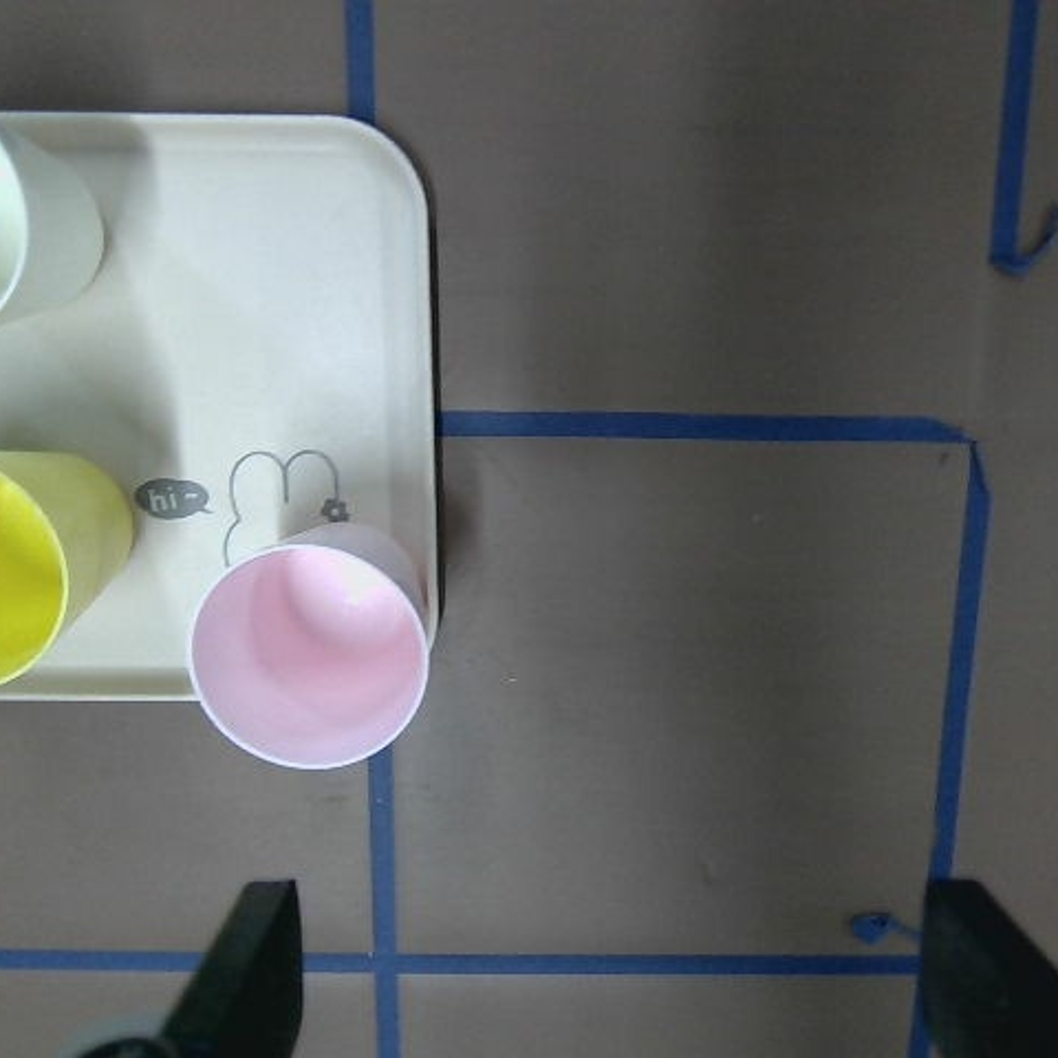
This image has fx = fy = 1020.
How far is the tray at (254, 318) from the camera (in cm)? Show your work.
Real size ~ 22.2 cm
Edge pixels: (134, 115), (134, 697)
Size in pixels = 697 - 115 = 582 px
Distance from the camera = focal length * real size / size in pixels = 1020 * 22.2 / 582 = 38.9 cm
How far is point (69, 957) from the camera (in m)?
0.446
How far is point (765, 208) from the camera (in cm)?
38.2
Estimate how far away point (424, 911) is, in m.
0.444
